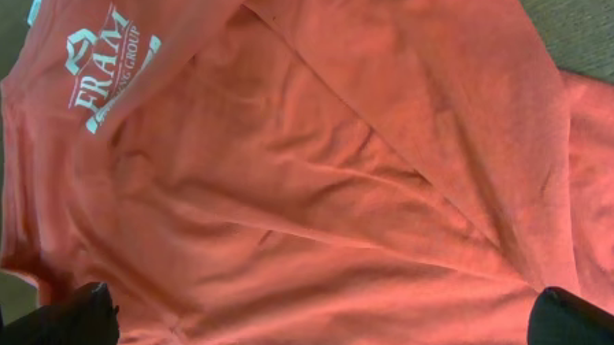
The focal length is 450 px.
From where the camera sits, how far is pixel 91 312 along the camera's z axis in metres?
0.09

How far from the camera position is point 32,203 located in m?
0.44

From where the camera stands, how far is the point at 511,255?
0.900 ft

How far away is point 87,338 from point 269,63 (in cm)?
26.1

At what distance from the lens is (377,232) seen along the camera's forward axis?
1.020ft

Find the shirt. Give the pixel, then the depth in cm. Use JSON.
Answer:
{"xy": [340, 133], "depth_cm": 31.0}

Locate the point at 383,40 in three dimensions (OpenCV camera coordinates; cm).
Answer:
(5.0, -8.7, 28.6)

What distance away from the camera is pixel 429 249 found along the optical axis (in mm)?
298

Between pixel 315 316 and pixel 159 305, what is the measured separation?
0.14 meters

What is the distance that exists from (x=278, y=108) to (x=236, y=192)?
0.243 ft

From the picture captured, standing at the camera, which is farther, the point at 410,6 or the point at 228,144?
the point at 228,144

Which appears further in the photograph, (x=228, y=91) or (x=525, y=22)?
(x=228, y=91)

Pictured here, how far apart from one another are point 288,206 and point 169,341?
0.18 m

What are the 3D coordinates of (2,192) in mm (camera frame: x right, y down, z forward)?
(-319, 20, 476)

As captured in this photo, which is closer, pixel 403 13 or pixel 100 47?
pixel 403 13

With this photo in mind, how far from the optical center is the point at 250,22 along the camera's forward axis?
32.3cm

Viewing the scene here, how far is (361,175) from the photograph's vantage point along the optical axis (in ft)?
1.01

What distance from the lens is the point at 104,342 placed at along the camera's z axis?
0.313 ft
